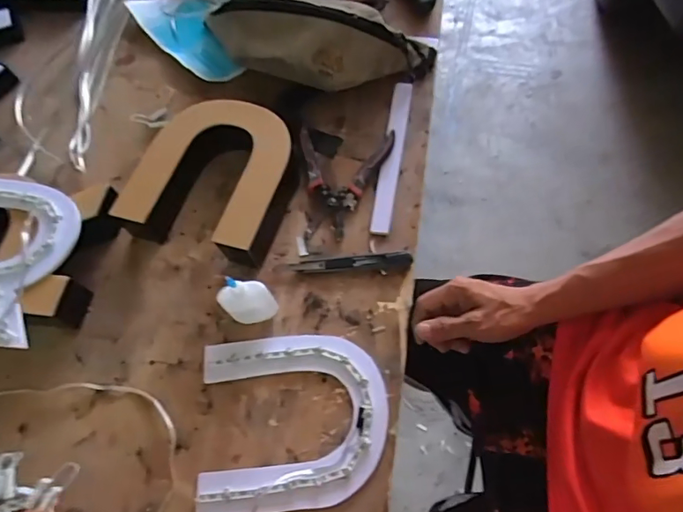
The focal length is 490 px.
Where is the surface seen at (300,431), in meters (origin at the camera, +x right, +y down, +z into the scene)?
(-0.037, 0.173, 0.498)

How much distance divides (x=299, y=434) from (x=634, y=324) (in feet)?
1.10

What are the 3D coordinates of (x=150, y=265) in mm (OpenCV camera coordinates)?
(-218, 11, 599)

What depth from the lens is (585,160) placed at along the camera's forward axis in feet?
4.92

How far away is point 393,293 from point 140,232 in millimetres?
308

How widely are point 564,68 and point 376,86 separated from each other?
4.259 ft

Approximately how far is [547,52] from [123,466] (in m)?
1.76

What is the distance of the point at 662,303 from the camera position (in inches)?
16.75

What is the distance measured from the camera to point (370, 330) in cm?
53.3

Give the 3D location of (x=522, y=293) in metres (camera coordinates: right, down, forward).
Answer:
(0.174, 0.035, 0.458)

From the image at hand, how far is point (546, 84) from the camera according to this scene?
1.64 metres

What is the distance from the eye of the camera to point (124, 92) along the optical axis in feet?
2.35

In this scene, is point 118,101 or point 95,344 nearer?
point 95,344

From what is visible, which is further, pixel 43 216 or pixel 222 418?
pixel 43 216

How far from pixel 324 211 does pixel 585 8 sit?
5.901 ft

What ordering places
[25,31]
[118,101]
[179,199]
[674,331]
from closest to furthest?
[674,331]
[179,199]
[118,101]
[25,31]

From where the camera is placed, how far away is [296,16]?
61.8 centimetres

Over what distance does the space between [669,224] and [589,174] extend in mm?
1166

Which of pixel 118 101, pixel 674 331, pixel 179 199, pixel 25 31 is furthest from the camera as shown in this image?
pixel 25 31

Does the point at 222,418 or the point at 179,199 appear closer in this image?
the point at 222,418

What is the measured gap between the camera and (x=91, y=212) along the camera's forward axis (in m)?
0.58

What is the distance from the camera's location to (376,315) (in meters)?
0.54

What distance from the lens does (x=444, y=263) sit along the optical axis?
4.441 ft
